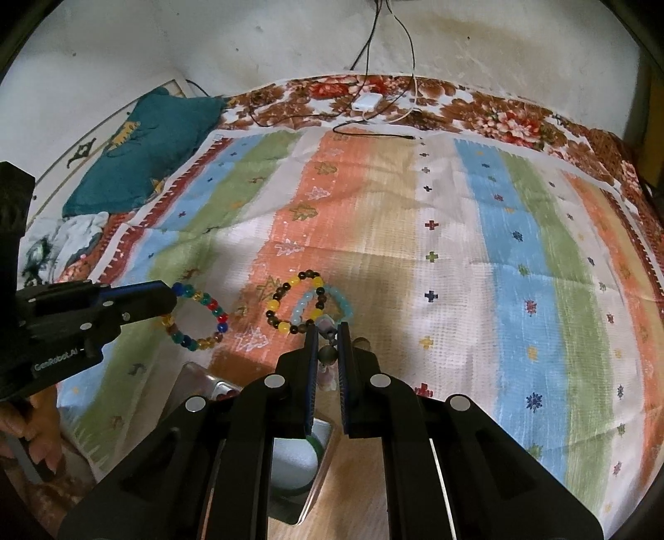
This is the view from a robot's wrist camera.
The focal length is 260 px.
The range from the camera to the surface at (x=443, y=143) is 20in.
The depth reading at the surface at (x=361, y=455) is 7in.
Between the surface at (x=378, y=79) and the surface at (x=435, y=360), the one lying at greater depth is the surface at (x=378, y=79).
